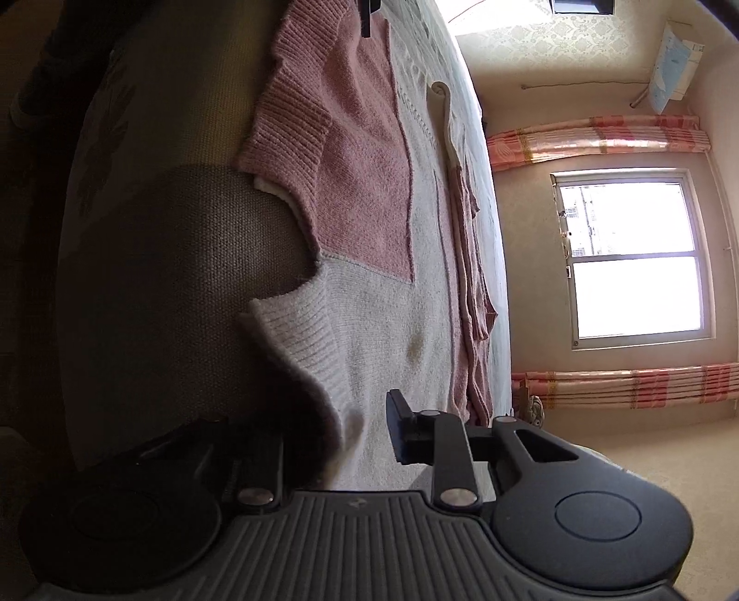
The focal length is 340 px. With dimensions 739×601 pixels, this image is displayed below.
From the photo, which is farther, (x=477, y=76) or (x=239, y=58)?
(x=477, y=76)

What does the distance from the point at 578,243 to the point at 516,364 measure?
1127 millimetres

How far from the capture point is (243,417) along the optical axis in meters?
0.111

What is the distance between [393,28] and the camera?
0.280 metres

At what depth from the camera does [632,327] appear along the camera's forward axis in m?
2.105

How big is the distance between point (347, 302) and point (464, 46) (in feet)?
8.366

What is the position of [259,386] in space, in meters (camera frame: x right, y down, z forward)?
(-0.035, 0.024, 0.116)

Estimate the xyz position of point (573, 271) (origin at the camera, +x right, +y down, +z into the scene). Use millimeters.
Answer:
(1702, -370, 2320)

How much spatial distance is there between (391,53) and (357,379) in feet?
1.037

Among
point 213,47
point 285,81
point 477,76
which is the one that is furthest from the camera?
point 477,76

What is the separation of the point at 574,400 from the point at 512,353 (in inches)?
24.65

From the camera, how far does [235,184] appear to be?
116 millimetres

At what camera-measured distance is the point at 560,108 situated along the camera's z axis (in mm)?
2134

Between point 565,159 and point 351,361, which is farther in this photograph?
point 565,159

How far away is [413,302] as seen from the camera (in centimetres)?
25.2

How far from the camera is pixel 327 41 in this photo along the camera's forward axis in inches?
6.35

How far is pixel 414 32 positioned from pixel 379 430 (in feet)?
1.860

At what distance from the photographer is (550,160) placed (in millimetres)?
2300

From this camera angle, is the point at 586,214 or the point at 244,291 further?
the point at 586,214

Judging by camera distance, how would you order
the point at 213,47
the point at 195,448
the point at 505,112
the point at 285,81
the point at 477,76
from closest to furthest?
the point at 195,448 → the point at 213,47 → the point at 285,81 → the point at 477,76 → the point at 505,112

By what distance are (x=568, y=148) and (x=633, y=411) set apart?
6.918 ft

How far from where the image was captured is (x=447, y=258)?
0.367m

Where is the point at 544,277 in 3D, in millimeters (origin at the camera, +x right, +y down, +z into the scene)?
(1445, -313, 2380)
